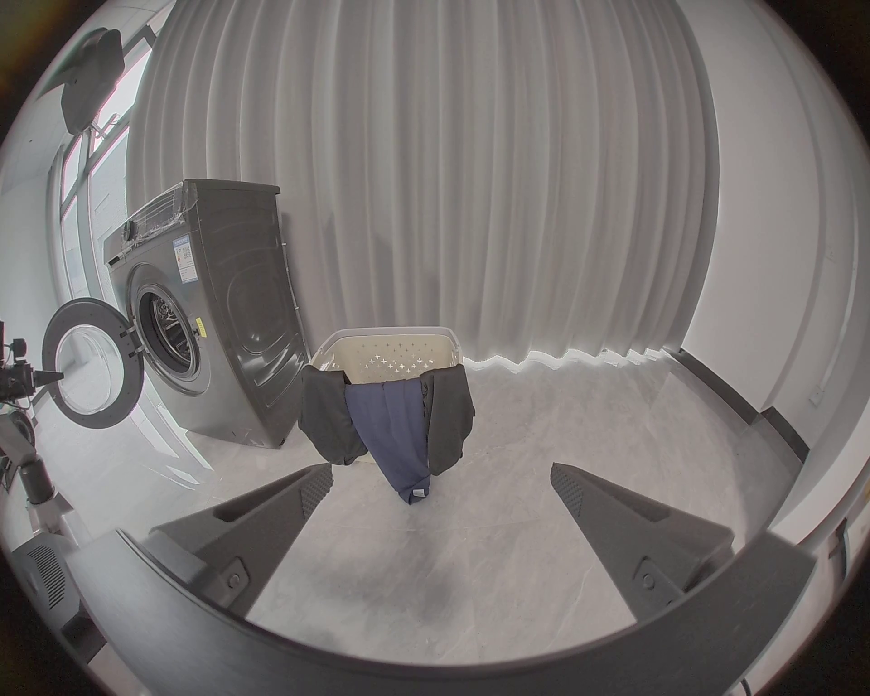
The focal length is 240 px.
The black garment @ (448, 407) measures 0.112 metres across.
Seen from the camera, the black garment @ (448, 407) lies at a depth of 0.508 metres.
